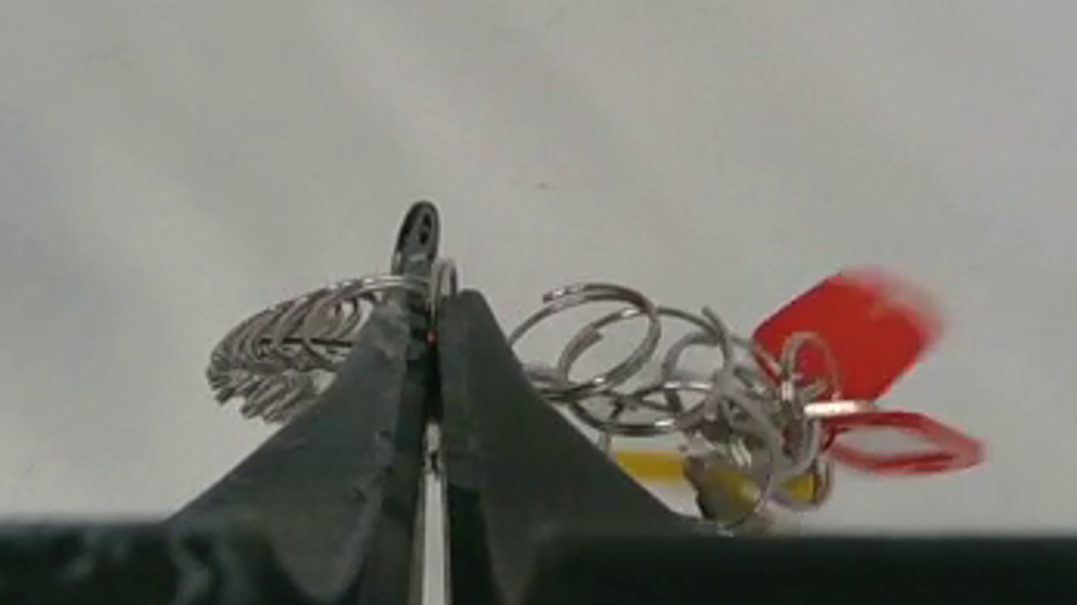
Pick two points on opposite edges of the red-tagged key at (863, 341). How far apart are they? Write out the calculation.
Actual size ≈ 4.0 cm
Endpoints: (810, 288), (898, 376)
Apparent size = √((898 - 810)² + (376 - 288)²) = 124 px
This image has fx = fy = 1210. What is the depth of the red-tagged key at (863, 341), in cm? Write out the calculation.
Depth = focal length · actual size / apparent size = 1210 · 4.0 / 124 = 39.0 cm
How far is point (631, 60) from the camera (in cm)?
47.8
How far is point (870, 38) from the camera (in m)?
0.469
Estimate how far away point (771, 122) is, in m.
0.454
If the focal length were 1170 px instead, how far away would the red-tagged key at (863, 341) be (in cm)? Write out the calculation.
Depth = focal length · actual size / apparent size = 1170 · 4.0 / 124 = 37.7 cm
